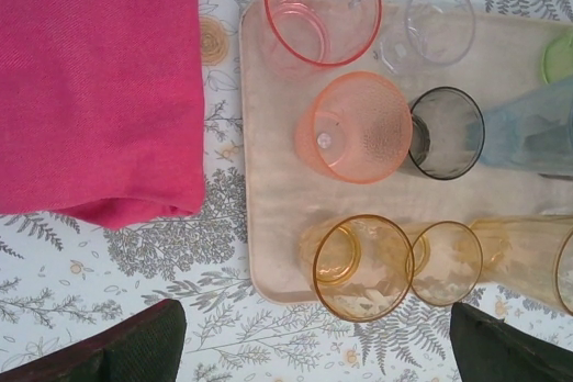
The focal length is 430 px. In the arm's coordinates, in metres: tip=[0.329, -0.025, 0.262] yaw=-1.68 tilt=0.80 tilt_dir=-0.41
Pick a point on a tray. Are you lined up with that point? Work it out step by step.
Tray: at (283, 211)
Spot straight below the gripper: (238, 245)
Offset right in the picture: about 0.042 m
Offset up in the picture: about 0.031 m
Picture right, in the arm's axes = (cos(yaw), sin(yaw)) = (cos(-1.68), sin(-1.68)) = (-0.109, -0.994)
Picture up, in the arm's axes = (-sin(yaw), cos(yaw)) = (0.994, -0.109)
Move = offset right * picture right + offset up * picture up = 0.042 * (-0.109, -0.994) + 0.031 * (0.994, -0.109) = (0.026, -0.045) m
New position = tip + move = (0.329, -0.025) + (0.026, -0.045) = (0.355, -0.070) m
Distance to move = sqrt(0.026^2 + (-0.045)^2) = 0.052 m
Lined up (within 0.02 m)? 0.052 >= 0.02, so no
